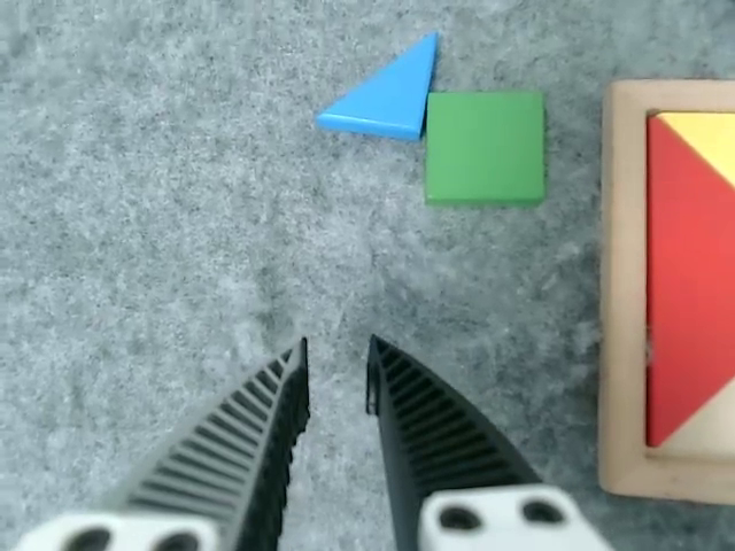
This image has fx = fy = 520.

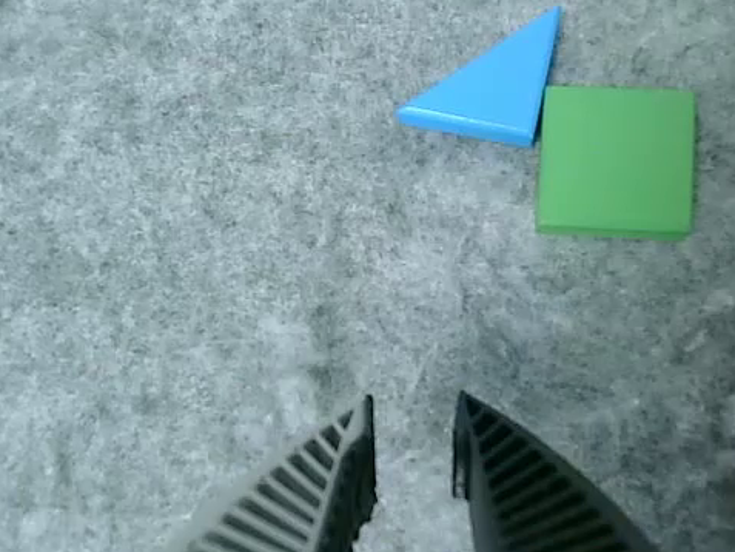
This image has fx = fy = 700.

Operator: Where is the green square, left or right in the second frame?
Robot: Right
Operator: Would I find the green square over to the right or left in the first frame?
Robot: Right
